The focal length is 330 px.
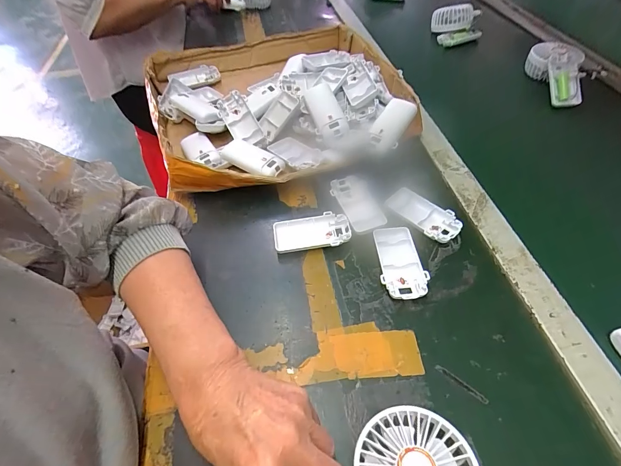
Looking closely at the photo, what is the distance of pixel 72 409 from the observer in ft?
0.73

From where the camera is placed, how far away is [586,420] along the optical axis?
0.29 m

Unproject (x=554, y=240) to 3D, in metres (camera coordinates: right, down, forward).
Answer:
(0.567, 0.017, 0.764)

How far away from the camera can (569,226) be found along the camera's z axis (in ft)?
2.42

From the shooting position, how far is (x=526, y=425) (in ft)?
0.95

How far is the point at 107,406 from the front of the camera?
9.81 inches

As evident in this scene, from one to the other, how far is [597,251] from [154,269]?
2.922ft

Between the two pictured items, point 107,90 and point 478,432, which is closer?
point 478,432

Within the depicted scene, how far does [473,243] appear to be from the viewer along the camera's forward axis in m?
0.41

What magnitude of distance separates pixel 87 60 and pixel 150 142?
0.25 meters

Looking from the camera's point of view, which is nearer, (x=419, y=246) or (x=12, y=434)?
(x=12, y=434)

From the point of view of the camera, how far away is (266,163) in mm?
458

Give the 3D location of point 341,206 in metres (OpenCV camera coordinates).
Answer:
(0.043, -0.036, 0.448)

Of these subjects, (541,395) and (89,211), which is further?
(541,395)

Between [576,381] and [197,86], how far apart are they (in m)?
0.69

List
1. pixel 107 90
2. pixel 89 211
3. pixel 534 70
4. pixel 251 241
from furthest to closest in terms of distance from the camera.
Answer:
1. pixel 107 90
2. pixel 534 70
3. pixel 251 241
4. pixel 89 211

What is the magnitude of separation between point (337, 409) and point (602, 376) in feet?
0.81

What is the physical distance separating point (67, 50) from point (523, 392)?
8.558 ft

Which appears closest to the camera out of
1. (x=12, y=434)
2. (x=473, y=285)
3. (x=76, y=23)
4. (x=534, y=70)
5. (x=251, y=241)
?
(x=12, y=434)

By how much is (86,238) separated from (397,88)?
486 millimetres

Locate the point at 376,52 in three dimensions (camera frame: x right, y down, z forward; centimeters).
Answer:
(11.8, -32.5, 59.1)

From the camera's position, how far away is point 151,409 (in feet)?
1.00

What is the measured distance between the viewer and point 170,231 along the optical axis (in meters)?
0.31
